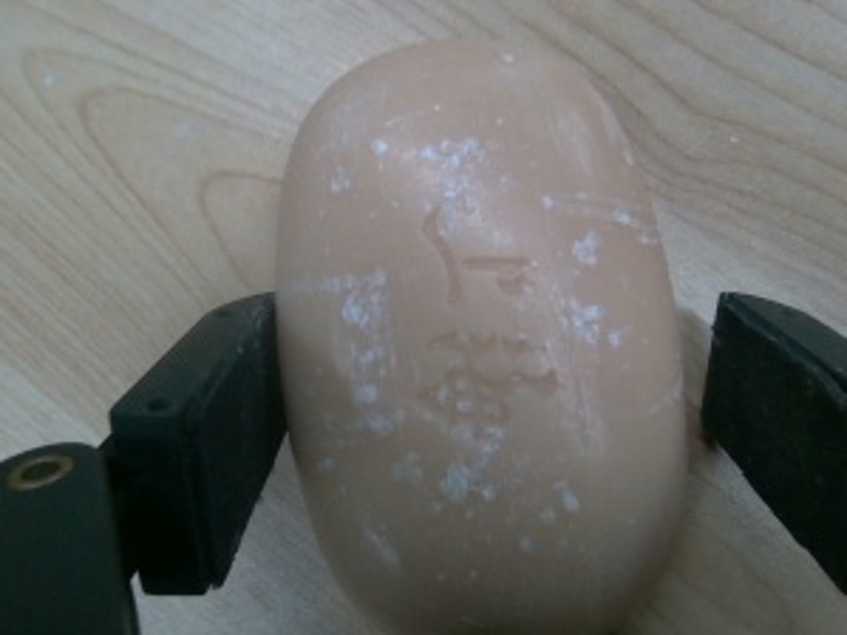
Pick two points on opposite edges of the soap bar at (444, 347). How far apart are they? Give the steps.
True size ≈ 5.2 cm
Opposite edges: (281, 363), (676, 325)
Size in pixels = √((676 - 281)² + (363 - 325)²) = 397 px
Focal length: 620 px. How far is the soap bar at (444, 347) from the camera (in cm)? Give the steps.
Depth = focal length × true size / size in pixels = 620 × 5.2 / 397 = 8.1 cm
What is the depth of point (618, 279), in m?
0.083
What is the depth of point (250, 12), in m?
0.119
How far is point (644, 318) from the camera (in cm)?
8.3
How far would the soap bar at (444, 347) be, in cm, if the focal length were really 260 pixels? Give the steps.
Depth = focal length × true size / size in pixels = 260 × 5.2 / 397 = 3.4 cm
